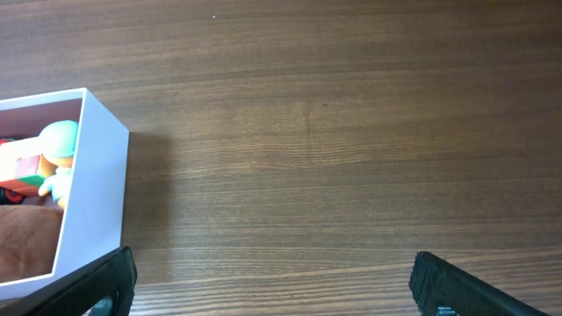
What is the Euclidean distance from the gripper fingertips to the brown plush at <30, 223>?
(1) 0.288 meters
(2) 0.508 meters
(1) 0.288 meters
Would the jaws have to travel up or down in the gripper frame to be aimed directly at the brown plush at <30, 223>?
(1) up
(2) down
(2) down
